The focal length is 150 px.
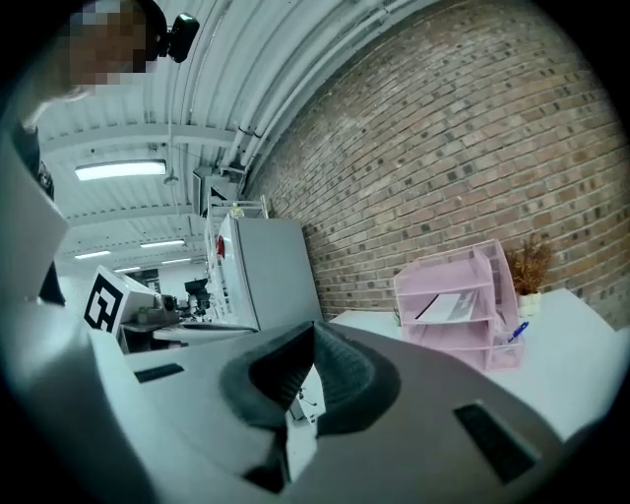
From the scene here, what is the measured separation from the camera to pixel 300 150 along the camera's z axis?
45.00 inches

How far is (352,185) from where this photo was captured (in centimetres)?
84.0

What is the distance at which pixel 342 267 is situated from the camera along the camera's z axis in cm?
97.5

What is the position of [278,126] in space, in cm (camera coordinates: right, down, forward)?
(-37.5, -130.3, 129.7)

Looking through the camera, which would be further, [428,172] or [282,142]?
[282,142]

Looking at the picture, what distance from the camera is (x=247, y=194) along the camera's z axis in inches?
84.71

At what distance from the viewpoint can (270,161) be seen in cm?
154.2

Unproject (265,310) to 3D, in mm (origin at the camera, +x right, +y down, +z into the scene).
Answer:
(-277, 355, 800)

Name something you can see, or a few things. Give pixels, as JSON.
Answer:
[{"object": "organizer", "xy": [463, 305]}]

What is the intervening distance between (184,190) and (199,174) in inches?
33.48

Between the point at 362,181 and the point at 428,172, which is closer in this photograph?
the point at 428,172

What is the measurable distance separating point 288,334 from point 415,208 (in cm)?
75.9

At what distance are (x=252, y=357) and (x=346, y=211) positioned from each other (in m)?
0.92

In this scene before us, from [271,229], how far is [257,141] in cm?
107.2

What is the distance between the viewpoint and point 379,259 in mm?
776

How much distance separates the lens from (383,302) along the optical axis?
77.6 cm

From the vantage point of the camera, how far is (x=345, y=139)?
0.82 meters
